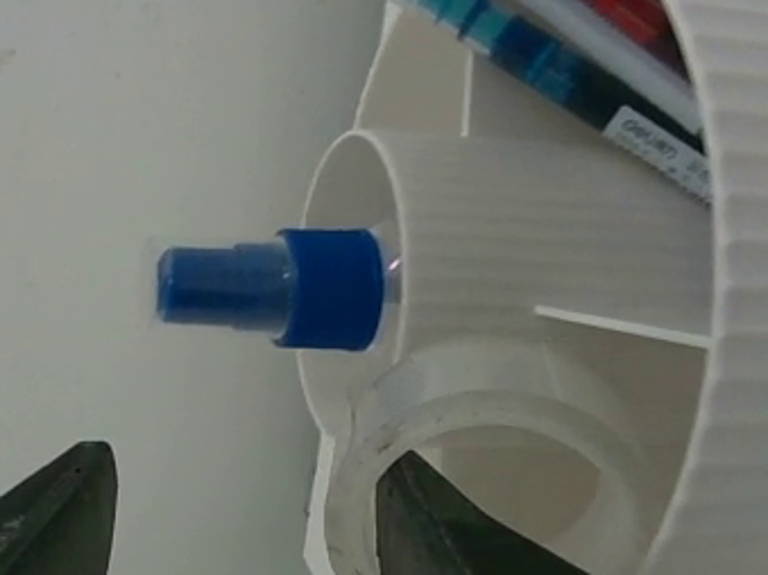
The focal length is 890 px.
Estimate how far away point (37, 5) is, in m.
0.492
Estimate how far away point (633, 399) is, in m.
0.151
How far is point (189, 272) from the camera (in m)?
0.145
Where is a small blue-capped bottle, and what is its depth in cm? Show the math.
Pixel: (311, 288)
Endpoints: (278, 234), (278, 345)
Span in the image = 345 - 234 = 111 px
Real span ≈ 1.9 cm
Depth = focal length × real span / span in the image = 890 × 1.9 / 111 = 15.2 cm
